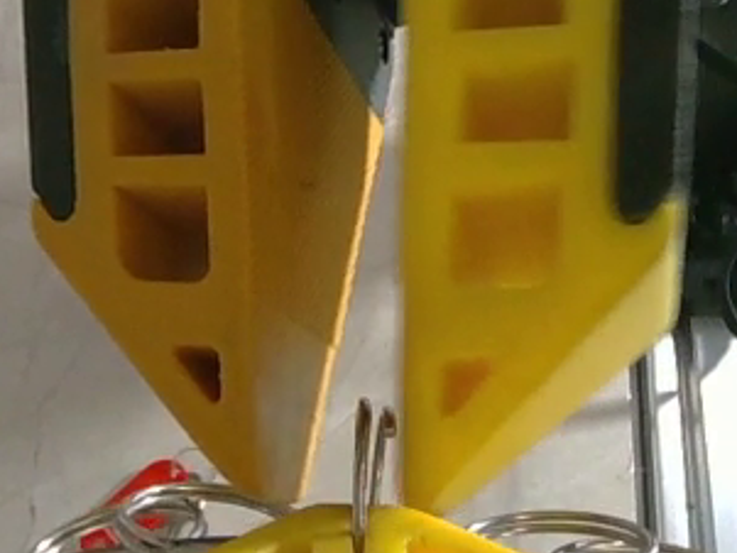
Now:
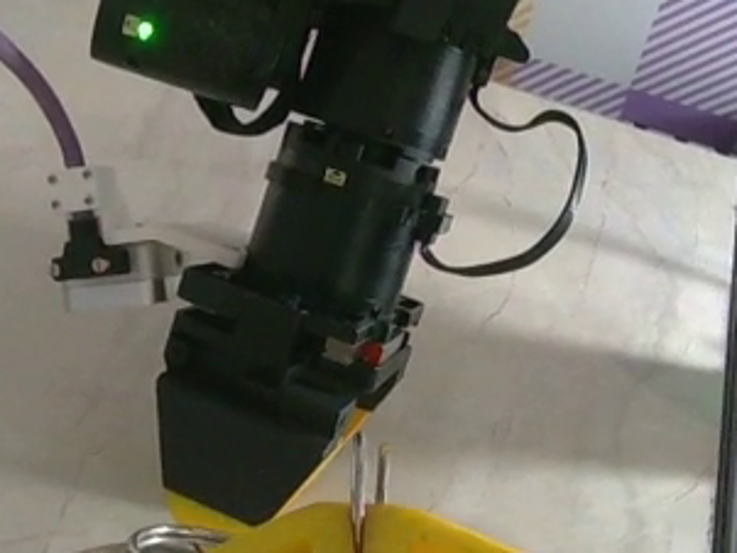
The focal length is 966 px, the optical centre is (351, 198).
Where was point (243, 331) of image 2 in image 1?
moved
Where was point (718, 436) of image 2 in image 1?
hidden
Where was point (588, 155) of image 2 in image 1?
out of view
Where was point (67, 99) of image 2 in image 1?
out of view
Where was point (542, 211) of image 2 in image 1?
out of view
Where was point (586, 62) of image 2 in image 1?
out of view
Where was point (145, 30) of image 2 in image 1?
moved
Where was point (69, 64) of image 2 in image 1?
out of view
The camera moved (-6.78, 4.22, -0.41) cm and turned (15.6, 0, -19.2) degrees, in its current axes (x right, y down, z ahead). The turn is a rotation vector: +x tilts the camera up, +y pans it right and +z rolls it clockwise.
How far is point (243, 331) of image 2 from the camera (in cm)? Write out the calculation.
Match in image 1: it moved, so can't triangulate
Depth ≈ 28.9 cm
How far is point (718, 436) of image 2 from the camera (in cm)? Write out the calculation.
Match in image 1: hidden, so can't triangulate
Depth ≈ 44.5 cm
